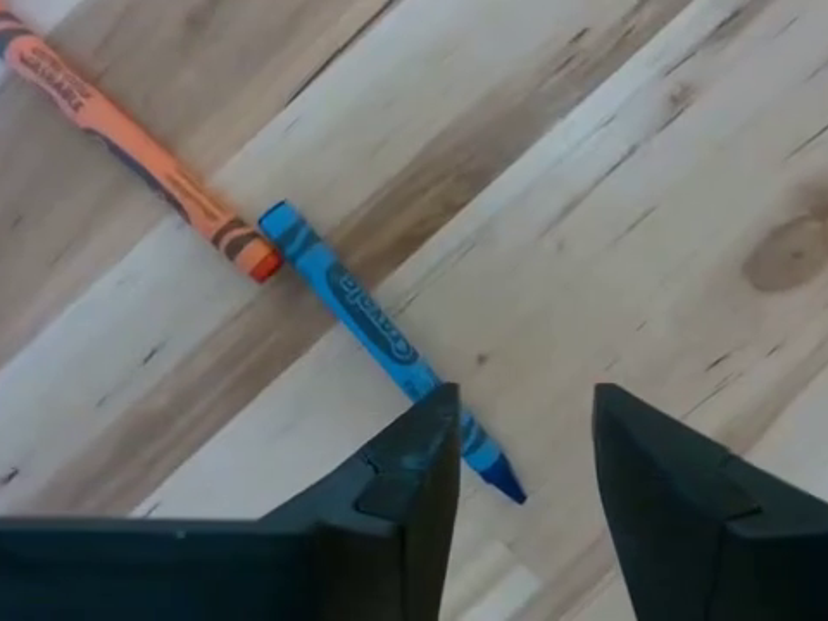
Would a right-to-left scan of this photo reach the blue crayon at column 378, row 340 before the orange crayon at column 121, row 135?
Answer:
yes
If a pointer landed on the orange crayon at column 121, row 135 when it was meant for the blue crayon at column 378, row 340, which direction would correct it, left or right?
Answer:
right
